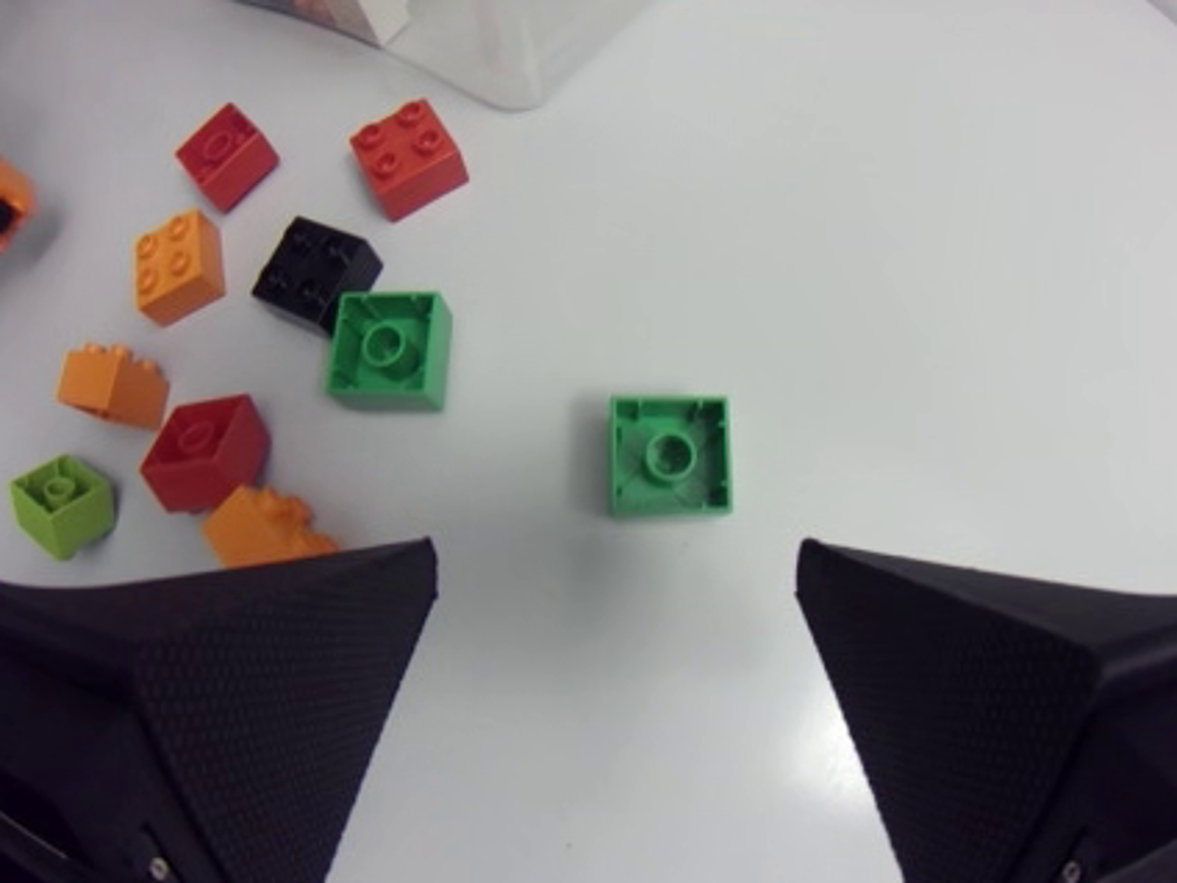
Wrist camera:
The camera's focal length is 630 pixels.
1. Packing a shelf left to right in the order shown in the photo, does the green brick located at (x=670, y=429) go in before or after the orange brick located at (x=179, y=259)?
After.
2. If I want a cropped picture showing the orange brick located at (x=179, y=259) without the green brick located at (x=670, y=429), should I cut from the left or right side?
Right.
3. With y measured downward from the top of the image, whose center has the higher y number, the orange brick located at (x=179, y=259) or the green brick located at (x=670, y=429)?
The green brick.
